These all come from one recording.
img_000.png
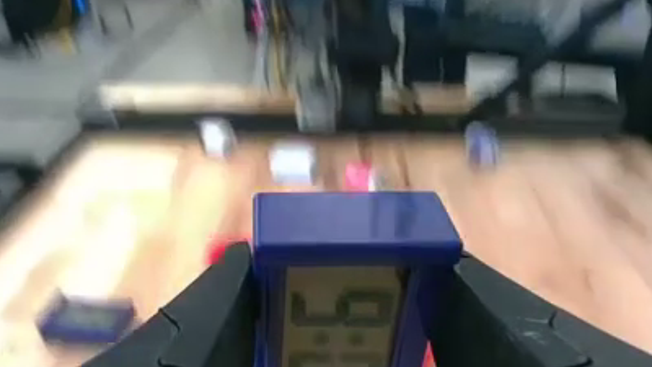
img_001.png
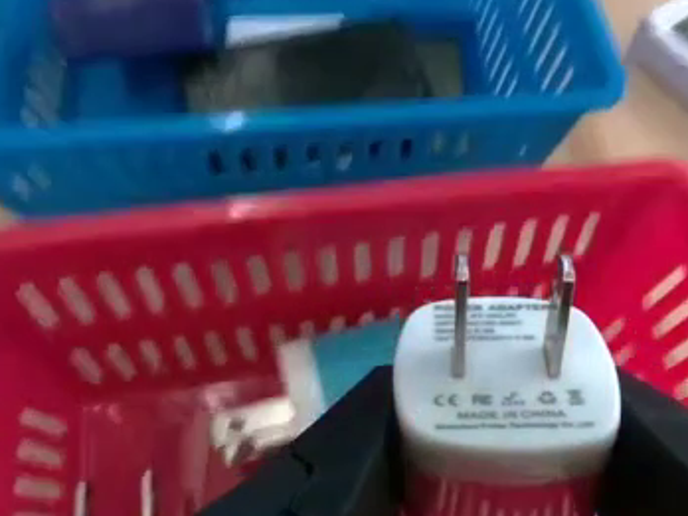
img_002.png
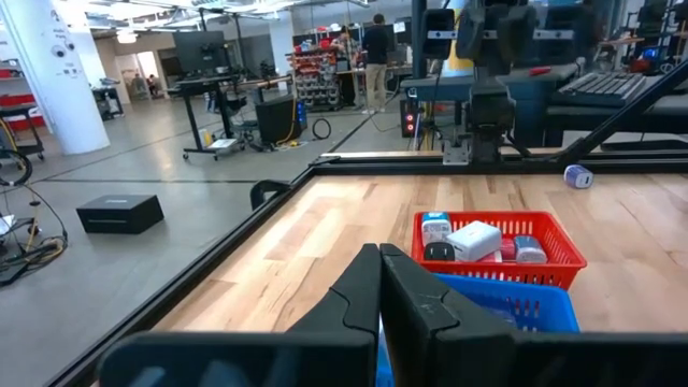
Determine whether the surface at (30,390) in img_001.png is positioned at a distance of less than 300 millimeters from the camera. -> yes
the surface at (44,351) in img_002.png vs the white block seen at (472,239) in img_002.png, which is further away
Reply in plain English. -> The surface at (44,351) in img_002.png sits farther back.
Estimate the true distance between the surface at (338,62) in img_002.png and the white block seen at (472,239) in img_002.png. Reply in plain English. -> approx 4827 millimeters
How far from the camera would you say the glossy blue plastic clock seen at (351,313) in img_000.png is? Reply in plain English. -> Estimated at 98 millimeters.
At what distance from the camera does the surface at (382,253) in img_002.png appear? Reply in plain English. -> I'd say 98 millimeters.
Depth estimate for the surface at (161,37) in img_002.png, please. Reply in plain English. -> About 4951 millimeters from the camera.
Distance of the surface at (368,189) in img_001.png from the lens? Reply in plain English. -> The depth is 125 millimeters.
